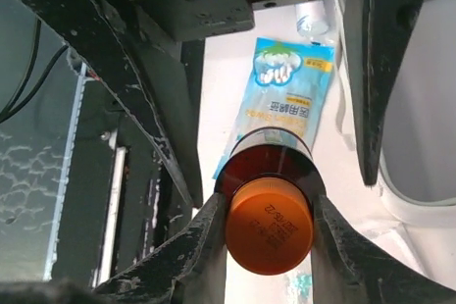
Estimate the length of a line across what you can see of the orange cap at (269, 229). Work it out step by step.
Real size ~ 3.1 cm
Endpoints: (269, 177), (269, 274)
Size in pixels = 274 - 177 = 97 px
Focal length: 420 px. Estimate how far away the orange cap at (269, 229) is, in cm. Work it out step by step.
Distance = focal length * real size / size in pixels = 420 * 3.1 / 97 = 13.4 cm
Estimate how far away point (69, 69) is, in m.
0.547
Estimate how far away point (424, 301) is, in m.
0.064
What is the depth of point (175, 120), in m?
0.173
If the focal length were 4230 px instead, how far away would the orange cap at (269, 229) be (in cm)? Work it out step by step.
Distance = focal length * real size / size in pixels = 4230 * 3.1 / 97 = 135.2 cm
